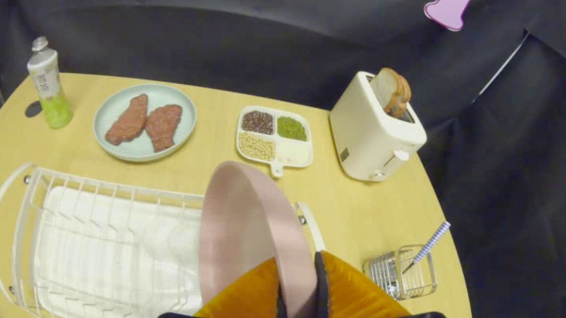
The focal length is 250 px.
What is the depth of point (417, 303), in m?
0.384
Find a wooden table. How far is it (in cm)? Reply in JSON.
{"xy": [360, 213], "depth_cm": 49.5}
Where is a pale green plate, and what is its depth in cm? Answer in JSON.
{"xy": [144, 122], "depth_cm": 42.8}
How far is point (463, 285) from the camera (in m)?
0.447
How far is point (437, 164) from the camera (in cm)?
101.1
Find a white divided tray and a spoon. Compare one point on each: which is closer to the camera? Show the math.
White divided tray: at (275, 138), depth ≈ 52.7 cm
Spoon: at (429, 246), depth ≈ 33.2 cm
Compare the depths: 33.2 < 52.7
Closer to the camera: spoon
